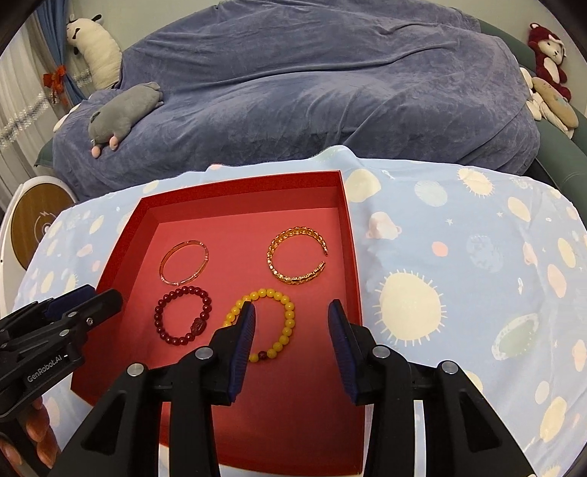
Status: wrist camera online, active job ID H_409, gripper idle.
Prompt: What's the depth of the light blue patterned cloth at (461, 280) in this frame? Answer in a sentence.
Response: The distance between the lens and the light blue patterned cloth at (461, 280) is 18.1 centimeters.

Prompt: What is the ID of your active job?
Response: My active job ID is H_409.

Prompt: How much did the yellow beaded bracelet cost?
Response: I can't tell from the photo how much the yellow beaded bracelet cost.

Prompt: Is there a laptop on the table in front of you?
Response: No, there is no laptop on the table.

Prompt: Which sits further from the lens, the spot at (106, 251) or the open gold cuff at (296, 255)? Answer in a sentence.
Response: Of the open gold cuff at (296, 255) and the spot at (106, 251), the one farther from the camera is the spot at (106, 251).

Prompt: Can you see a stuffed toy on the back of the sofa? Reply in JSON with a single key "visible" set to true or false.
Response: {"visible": true}

